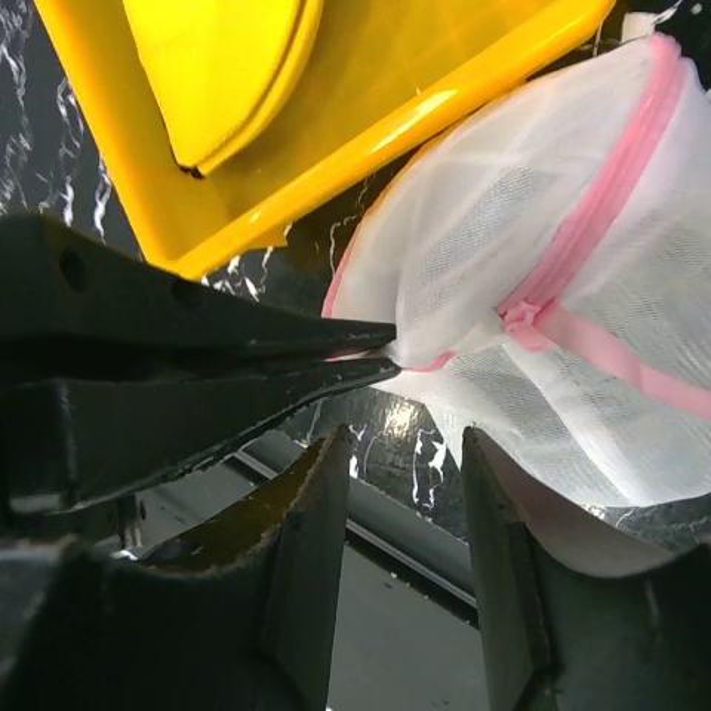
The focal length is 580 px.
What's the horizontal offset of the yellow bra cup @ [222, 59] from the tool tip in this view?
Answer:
8.5 cm to the left
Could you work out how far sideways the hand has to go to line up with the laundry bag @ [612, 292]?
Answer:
5.9 cm to the right
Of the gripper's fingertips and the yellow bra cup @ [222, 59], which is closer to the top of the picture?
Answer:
the yellow bra cup @ [222, 59]
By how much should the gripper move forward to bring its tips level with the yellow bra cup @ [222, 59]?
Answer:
20.3 cm
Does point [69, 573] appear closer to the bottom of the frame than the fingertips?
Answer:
yes
